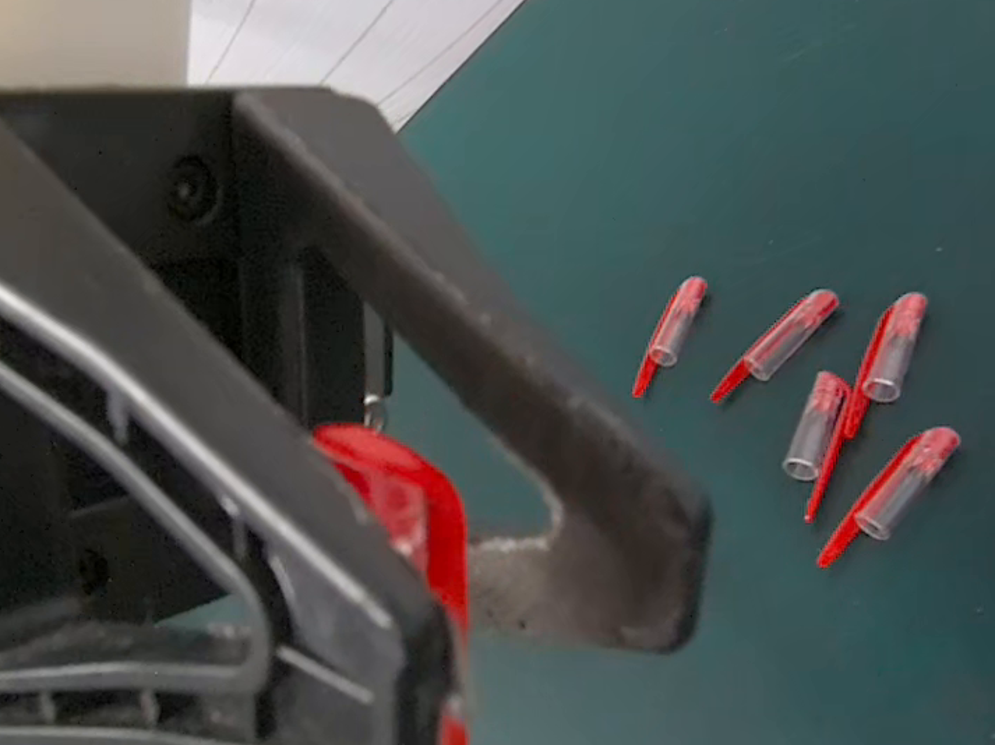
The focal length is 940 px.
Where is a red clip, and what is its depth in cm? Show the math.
Pixel: (688, 296)
Opposite edges: (642, 397), (696, 277)
Size in the image = √((696 - 642)² + (397 - 277)²) = 132 px
Real size ≈ 4.9 cm
Depth = focal length · real size / size in the image = 940 · 4.9 / 132 = 34.9 cm
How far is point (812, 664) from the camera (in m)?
0.27
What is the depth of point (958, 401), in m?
0.29
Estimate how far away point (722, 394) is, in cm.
34.2
